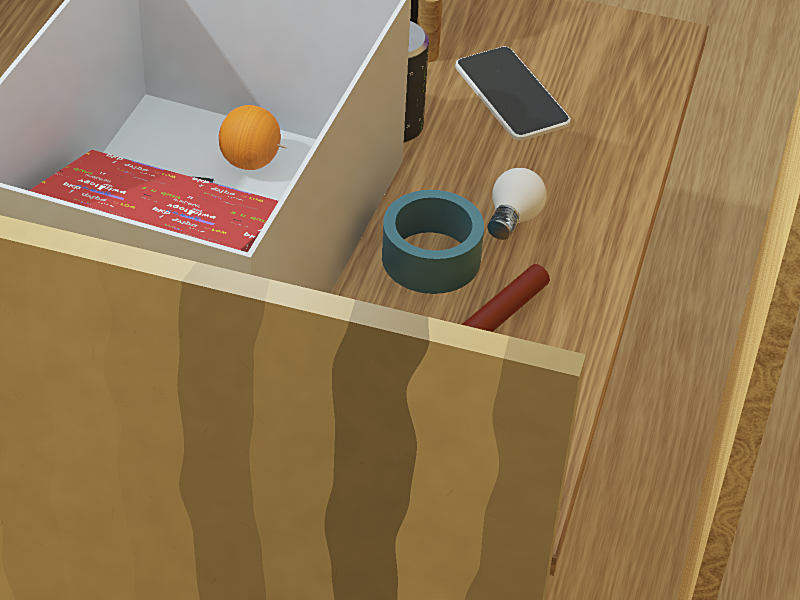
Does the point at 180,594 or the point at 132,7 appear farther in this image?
the point at 132,7

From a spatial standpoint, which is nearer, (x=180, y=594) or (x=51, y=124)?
(x=180, y=594)

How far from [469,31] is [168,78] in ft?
1.186

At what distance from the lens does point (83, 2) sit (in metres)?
1.745

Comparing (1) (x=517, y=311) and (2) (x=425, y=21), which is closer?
(1) (x=517, y=311)

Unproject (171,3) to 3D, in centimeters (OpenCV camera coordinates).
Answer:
(-23.6, -30.6, 185.9)

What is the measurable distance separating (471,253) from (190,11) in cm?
39.6

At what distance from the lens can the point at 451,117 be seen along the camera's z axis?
77.10 inches

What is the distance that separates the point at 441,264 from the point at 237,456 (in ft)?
1.623

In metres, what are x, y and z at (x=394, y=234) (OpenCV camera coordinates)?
(-0.005, -0.064, 1.755)

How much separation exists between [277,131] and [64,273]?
2.199 feet

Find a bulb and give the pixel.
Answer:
(515, 201)

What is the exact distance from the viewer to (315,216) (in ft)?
5.365

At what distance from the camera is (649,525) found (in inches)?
91.95

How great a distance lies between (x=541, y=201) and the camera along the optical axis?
1.818m

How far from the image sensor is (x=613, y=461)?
94.83 inches

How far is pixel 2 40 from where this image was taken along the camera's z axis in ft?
6.633

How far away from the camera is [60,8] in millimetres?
1705
